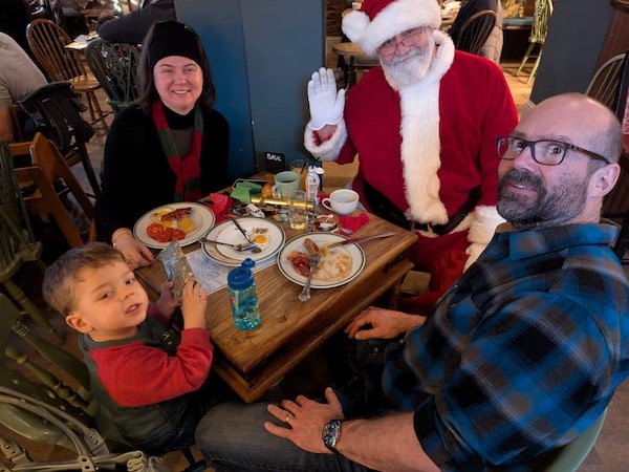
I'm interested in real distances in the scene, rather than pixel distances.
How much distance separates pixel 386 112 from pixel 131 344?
1.35m

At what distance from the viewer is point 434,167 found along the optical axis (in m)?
1.71

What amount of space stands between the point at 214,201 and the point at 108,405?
31.2 inches

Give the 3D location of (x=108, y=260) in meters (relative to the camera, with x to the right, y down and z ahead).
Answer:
(-0.53, 0.06, 1.04)

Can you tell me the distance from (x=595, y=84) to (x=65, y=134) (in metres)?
3.74

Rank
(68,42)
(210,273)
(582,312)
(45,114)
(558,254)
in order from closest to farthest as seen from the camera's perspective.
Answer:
(582,312), (558,254), (210,273), (45,114), (68,42)

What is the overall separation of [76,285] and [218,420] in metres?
0.52

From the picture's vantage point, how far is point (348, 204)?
5.04 feet

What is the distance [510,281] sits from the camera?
0.91 m

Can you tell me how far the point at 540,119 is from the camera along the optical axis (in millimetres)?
1019

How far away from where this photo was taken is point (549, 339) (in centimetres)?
71

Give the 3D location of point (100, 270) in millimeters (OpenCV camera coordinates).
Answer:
(-539, 86, 1020)

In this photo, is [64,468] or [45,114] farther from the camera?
[45,114]

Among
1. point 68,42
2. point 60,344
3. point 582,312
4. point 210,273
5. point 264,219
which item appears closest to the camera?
point 582,312

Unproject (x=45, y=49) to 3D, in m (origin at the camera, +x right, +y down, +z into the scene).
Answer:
(-2.68, -1.85, 4.04)

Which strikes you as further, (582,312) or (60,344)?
(60,344)

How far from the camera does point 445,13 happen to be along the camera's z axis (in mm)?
5207

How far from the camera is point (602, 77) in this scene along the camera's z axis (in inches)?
115

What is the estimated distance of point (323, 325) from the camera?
1273mm

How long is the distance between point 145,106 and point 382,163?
1.06 metres

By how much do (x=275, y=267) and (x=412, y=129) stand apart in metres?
0.86

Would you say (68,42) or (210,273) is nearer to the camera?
(210,273)

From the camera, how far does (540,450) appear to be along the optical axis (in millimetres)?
743
